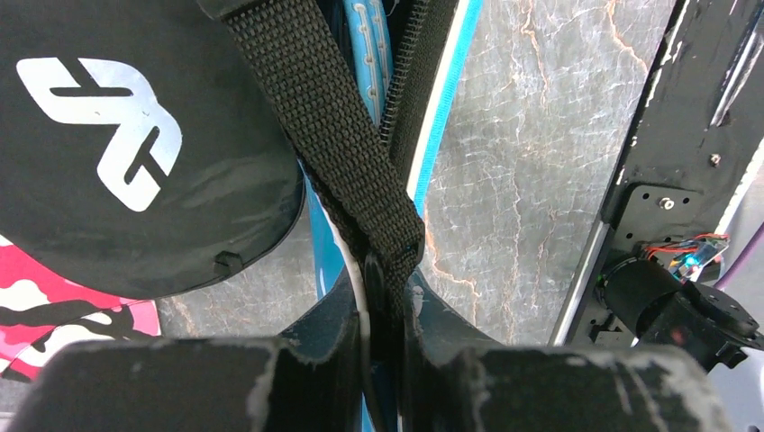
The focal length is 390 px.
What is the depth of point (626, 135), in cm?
33.3
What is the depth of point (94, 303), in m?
0.340
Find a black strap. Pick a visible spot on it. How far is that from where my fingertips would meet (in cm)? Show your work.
Where the fingertips would meet: pixel (382, 266), depth ~ 14.9 cm
Black strap: pixel (279, 29), depth ~ 7.7 cm
Ahead = object depth - fingertip depth = 7.7 - 14.9 = -7.2 cm
Right of the fingertips ~ -2.0 cm
Down from the fingertips ~ -5.6 cm
Total distance = sqrt(ahead**2 + right**2 + down**2) = sqrt((-7.2)**2 + (-2.0)**2 + (-5.6)**2) = 9.3 cm
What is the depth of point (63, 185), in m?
0.269
